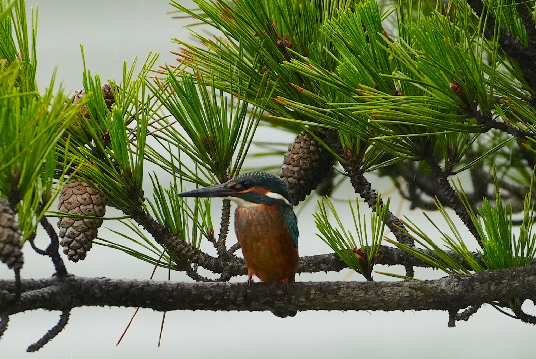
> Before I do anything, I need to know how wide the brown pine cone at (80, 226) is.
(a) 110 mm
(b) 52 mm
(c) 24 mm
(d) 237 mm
c
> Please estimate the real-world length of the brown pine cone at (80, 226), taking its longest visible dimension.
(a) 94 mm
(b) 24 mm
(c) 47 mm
c
